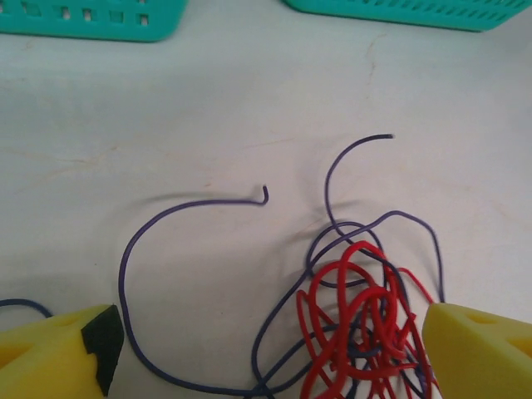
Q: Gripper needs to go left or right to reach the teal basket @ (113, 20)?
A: left
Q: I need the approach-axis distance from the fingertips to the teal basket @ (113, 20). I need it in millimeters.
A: 98 mm
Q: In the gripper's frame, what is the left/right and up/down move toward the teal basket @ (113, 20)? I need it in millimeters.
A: left by 72 mm and up by 81 mm
